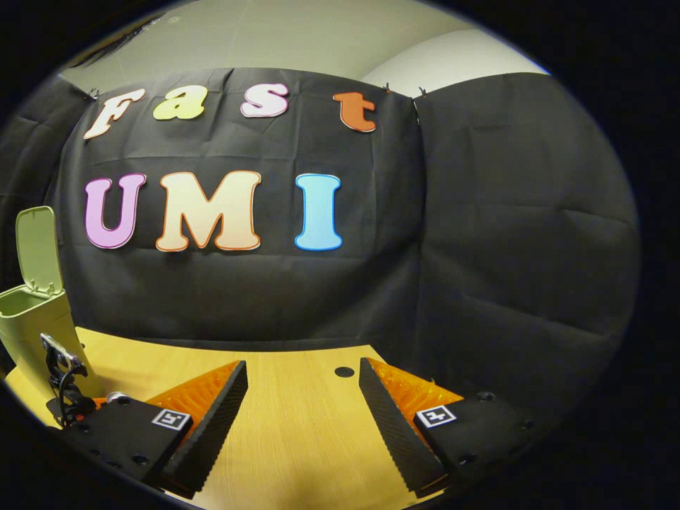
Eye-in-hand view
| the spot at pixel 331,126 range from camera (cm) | 81 |
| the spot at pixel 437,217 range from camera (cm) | 95 |
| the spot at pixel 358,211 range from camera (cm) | 88 |
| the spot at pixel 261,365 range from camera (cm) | 56 |
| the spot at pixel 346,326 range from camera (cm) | 92 |
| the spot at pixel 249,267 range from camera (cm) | 73 |
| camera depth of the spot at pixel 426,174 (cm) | 99 |
